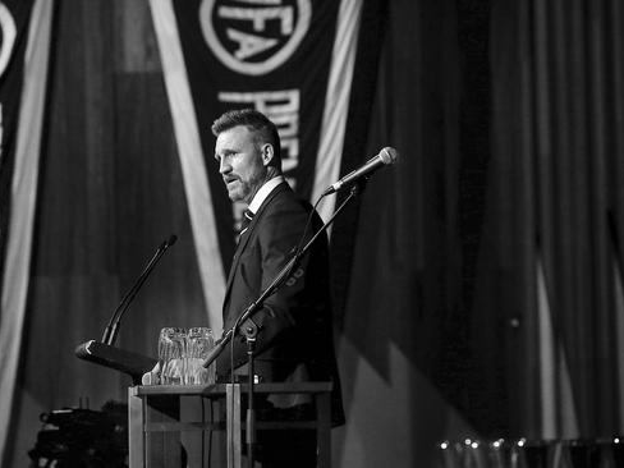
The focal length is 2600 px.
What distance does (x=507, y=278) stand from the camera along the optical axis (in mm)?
12727

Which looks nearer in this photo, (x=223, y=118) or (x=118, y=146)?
(x=223, y=118)

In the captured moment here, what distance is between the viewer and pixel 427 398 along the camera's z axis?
41.4 feet

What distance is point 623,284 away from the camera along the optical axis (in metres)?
12.7

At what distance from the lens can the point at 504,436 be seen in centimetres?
1255

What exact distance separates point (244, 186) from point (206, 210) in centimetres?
463

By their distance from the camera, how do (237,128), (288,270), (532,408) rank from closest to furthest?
1. (288,270)
2. (237,128)
3. (532,408)

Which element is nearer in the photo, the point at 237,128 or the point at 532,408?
the point at 237,128

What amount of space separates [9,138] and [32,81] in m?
0.30

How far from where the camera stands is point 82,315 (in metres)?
12.6

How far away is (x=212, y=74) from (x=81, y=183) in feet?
2.78

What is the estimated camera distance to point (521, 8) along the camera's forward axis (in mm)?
12861

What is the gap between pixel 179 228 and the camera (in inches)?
503

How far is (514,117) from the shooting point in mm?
12806

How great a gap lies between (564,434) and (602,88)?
5.62ft

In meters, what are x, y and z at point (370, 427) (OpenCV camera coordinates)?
(0.28, 0.94, 12.67)

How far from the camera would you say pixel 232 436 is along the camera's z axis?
6.76 meters

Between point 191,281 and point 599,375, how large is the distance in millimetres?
2041

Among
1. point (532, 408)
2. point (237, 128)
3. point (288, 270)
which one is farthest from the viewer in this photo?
point (532, 408)

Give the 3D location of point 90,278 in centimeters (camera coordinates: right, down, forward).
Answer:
(-109, 22, 1272)

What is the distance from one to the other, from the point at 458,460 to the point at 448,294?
4.66 meters

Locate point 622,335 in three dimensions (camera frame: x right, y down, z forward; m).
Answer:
(1.51, 0.50, 12.68)
